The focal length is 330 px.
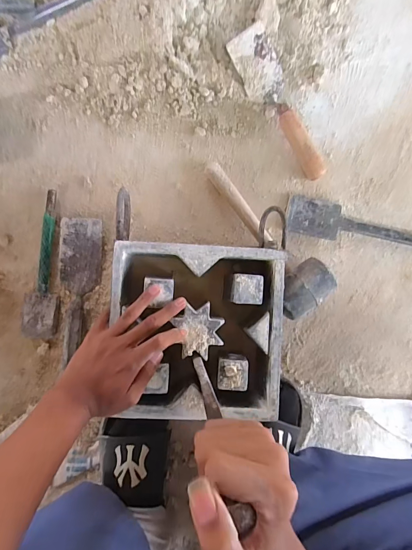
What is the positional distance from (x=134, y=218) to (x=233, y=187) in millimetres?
178

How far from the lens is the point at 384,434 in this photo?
0.57 m

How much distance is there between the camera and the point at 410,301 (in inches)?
23.12

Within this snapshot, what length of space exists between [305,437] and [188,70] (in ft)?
2.16

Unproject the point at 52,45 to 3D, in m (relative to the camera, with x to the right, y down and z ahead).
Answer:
(-0.262, -0.392, 0.557)

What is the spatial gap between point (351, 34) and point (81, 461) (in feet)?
2.94

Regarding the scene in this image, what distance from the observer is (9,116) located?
1.844 feet

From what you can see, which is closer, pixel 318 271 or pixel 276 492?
pixel 276 492

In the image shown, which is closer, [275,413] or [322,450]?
[275,413]

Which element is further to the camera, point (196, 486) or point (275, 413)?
point (275, 413)

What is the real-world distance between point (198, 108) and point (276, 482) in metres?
0.56

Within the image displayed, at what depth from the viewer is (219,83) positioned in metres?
0.57

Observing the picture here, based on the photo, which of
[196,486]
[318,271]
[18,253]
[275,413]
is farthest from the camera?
[18,253]

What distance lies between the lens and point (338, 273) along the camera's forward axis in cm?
57.5

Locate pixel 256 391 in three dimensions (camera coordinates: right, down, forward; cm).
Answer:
(7.7, 17.7, 49.6)

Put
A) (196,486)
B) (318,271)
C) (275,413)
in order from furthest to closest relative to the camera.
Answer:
(318,271), (275,413), (196,486)

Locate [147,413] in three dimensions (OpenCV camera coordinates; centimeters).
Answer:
(-7.6, 17.9, 42.2)

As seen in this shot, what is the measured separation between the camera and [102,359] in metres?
0.40

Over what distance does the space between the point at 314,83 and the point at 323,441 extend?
2.095 feet

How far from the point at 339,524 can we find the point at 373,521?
43mm

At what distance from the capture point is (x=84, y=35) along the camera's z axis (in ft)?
1.80

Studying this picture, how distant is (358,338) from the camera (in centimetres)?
58.0

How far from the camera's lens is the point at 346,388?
22.83 inches
